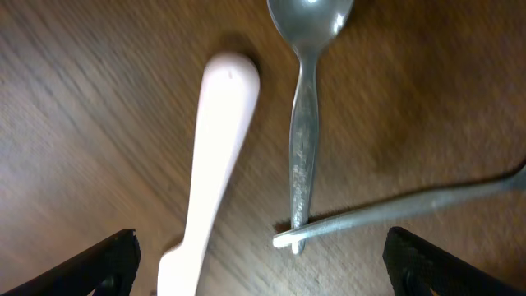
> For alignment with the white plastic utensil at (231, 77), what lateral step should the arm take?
left by 1.1 cm
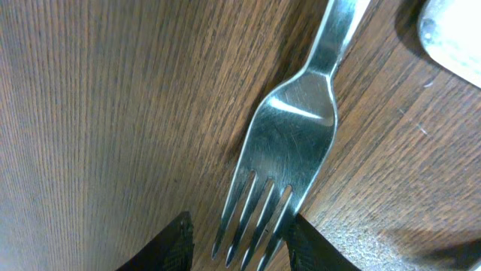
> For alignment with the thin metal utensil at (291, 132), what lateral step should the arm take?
right by 1.7 cm
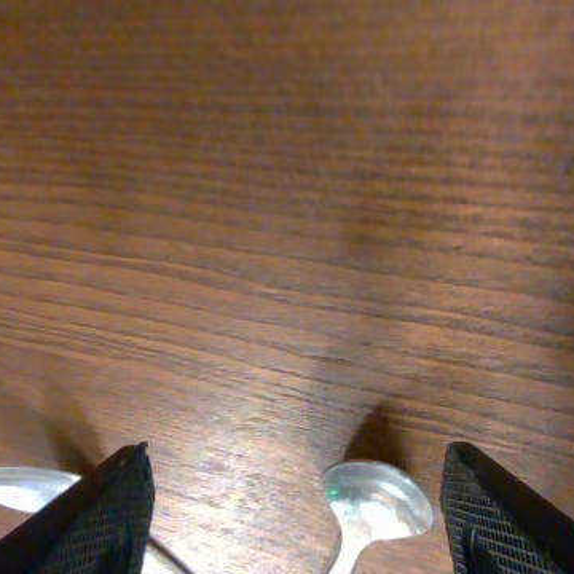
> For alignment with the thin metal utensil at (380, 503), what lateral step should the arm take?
right by 2.0 cm
